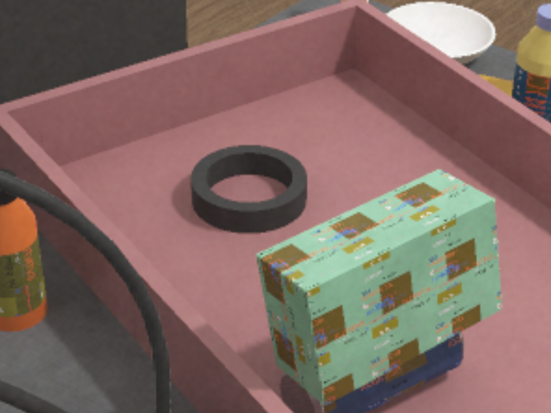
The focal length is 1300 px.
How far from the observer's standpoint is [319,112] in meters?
1.271

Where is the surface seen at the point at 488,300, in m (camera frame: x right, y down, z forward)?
(0.151, 0.067, 0.913)

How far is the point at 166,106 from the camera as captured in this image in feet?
4.029

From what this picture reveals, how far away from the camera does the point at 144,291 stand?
2.505 feet

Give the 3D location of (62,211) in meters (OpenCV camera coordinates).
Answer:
(-0.116, 0.003, 0.717)

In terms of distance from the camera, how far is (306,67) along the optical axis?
4.277 feet

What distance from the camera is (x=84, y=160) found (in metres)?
1.200

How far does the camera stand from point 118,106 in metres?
1.196

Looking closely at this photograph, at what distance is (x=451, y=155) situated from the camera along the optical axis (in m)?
1.212

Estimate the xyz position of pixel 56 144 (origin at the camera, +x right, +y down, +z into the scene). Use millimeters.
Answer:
(-195, -56, 1179)

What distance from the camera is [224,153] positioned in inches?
46.01

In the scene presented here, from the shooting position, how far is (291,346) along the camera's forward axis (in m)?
0.871
